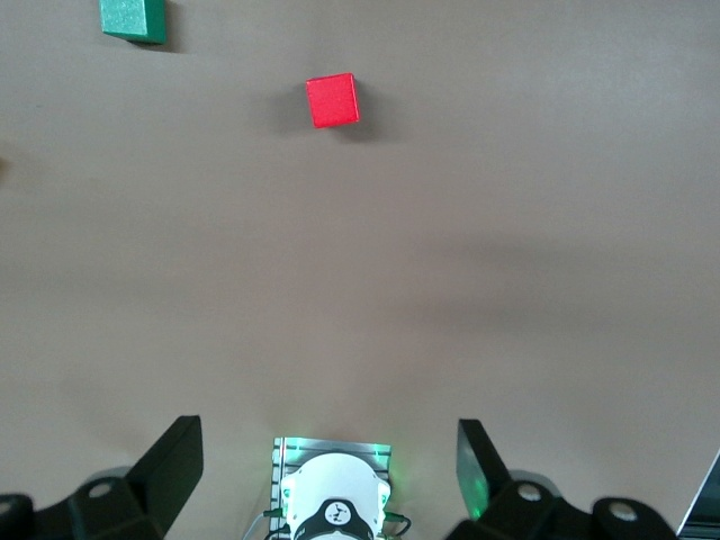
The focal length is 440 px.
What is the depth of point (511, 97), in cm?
54.8
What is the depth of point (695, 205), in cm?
60.3
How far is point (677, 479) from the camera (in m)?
0.771
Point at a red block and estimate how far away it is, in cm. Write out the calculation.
Location: (331, 95)
Edge pixels: (328, 75), (337, 125)
Size in pixels = √((337 − 328)² + (125 − 75)²) = 51 px
Real size ≈ 5.3 cm
Distance from the camera = focal length × real size / size in pixels = 440 × 5.3 / 51 = 45.7 cm
